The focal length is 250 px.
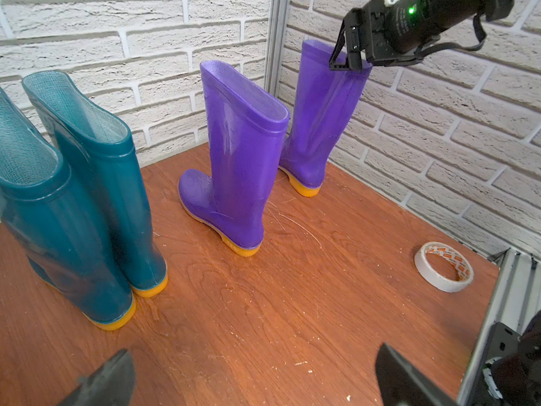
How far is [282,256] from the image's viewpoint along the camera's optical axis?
470 mm

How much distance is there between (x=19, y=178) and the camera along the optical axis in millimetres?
168

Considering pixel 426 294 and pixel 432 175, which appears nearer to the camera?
pixel 426 294

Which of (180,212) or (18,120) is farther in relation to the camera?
(180,212)

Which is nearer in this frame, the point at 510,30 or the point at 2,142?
the point at 2,142

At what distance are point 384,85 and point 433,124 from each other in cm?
13.5

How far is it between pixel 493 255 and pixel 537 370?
1.156 ft

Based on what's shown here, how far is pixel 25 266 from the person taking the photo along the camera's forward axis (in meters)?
0.384

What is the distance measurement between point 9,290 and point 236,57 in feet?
2.190

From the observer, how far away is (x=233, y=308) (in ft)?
1.265

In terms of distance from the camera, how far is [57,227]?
19.2 cm

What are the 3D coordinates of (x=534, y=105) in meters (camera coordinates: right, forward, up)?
(0.452, 0.459, 0.156)

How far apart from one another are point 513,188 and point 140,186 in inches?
26.58

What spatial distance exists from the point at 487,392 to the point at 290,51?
79.7 centimetres

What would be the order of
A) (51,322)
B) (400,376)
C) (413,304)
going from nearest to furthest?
(400,376) < (51,322) < (413,304)

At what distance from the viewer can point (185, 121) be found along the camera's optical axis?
2.161ft

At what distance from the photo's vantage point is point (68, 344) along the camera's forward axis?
0.317 meters

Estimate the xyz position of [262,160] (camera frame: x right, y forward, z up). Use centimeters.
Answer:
(-1.1, 31.1, 4.8)

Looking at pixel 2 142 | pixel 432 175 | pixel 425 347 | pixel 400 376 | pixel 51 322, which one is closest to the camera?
pixel 400 376

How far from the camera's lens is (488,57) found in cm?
47.2

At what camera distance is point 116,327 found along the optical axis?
33.7cm

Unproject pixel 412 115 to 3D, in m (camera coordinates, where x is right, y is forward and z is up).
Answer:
(0.317, 0.583, 0.181)

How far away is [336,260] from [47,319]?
0.477 meters
